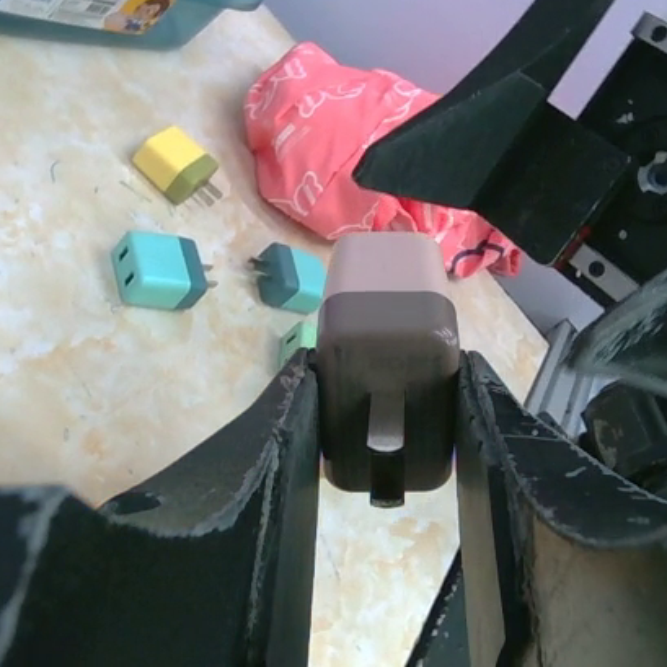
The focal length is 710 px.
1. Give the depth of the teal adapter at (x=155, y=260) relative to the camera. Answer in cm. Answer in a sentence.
That's 41.2 centimeters.
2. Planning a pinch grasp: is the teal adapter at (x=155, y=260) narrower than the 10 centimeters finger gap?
yes
